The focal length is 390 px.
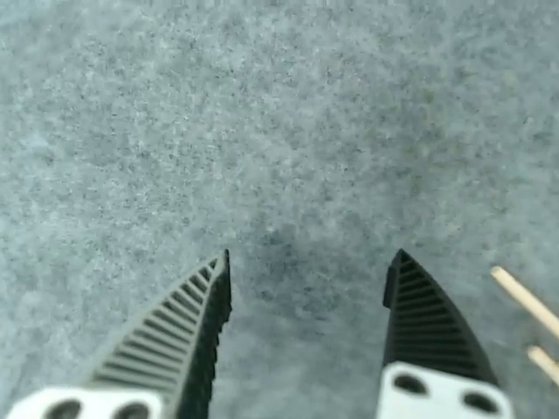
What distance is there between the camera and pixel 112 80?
150 millimetres

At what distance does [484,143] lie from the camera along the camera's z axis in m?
0.162

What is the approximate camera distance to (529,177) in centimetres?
16.3

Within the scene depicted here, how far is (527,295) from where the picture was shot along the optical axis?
15.7 centimetres

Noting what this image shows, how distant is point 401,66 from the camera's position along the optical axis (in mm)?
161

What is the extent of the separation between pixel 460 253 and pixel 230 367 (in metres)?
0.100

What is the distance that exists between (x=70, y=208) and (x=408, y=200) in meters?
0.129

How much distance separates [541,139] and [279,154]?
11.0 cm

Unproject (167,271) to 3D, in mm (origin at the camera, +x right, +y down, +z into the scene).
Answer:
(-41, 23, 146)

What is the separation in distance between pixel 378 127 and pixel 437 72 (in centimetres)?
3.5

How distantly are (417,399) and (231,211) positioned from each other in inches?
3.77

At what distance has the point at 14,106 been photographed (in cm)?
14.6

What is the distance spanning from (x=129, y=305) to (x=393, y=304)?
95mm

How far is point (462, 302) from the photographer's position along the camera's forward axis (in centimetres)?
15.5

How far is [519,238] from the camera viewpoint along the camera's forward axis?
0.528ft

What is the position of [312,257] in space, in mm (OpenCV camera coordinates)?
(13, 18, 151)

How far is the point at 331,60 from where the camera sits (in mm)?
158

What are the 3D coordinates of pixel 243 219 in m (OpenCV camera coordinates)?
(-0.013, 0.003, 0.150)
